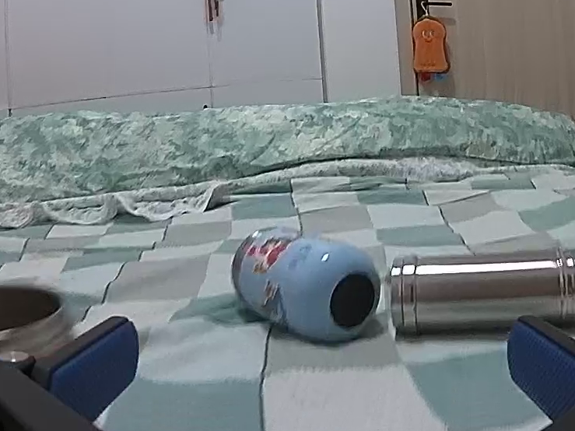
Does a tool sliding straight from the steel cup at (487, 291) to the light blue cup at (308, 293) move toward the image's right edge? No
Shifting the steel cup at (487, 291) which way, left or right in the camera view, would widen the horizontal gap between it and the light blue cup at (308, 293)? Right
